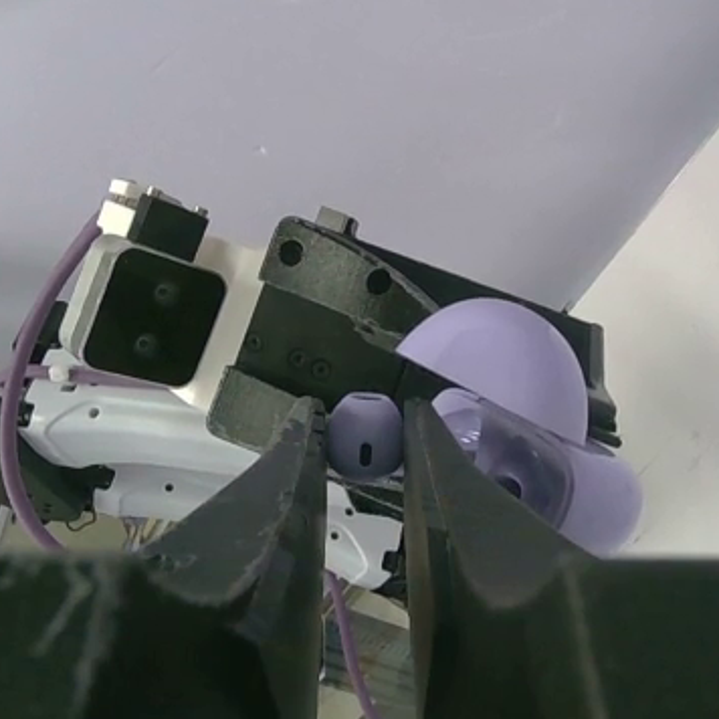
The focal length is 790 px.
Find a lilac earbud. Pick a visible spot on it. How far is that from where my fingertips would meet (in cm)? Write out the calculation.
Where the fingertips would meet: at (369, 416), depth ≈ 14.9 cm
Lilac earbud: at (366, 433), depth ≈ 14.2 cm
Ahead = object depth − fingertip depth = 14.2 − 14.9 = -0.7 cm
Right of the fingertips ≈ 0.0 cm
Down from the fingertips ≈ 0.2 cm
Distance = √(ahead² + right² + down²) = √((-0.7)² + 0.0² + 0.2²) = 0.7 cm
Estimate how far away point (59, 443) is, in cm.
41.3
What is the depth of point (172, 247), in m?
0.26
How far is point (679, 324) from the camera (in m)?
0.59
